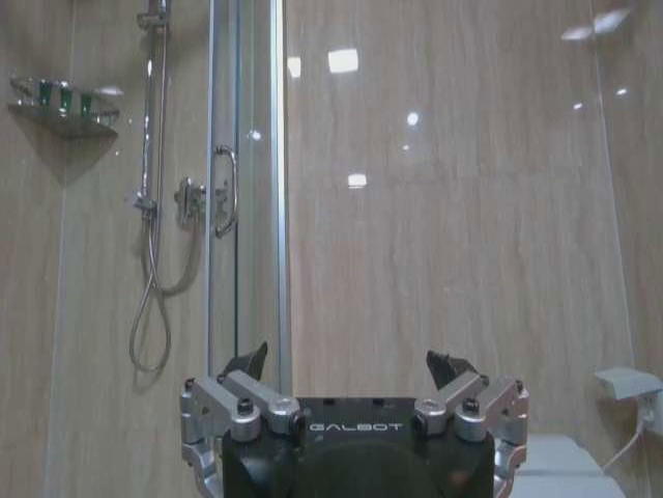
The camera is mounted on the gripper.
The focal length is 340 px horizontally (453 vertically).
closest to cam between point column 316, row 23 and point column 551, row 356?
Point column 551, row 356.

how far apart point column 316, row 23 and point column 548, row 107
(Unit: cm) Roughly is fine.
Around 85 centimeters.

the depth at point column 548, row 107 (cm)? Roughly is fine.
Around 111 centimeters.

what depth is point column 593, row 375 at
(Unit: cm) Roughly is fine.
Around 100 centimeters.

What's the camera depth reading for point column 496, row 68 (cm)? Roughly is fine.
Around 114 centimeters.

